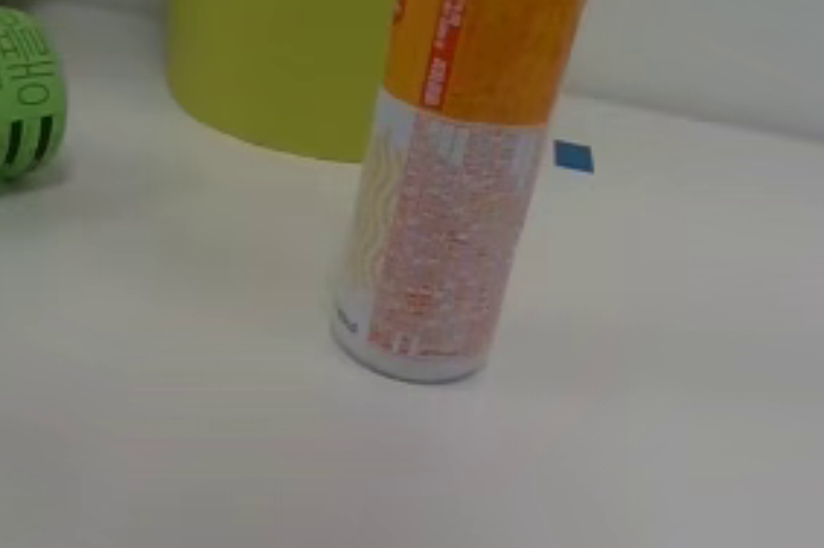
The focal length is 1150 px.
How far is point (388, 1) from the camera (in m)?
0.474
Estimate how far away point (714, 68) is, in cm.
64.3
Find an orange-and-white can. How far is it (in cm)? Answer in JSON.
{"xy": [478, 48], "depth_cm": 30.5}
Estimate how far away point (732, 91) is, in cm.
64.8
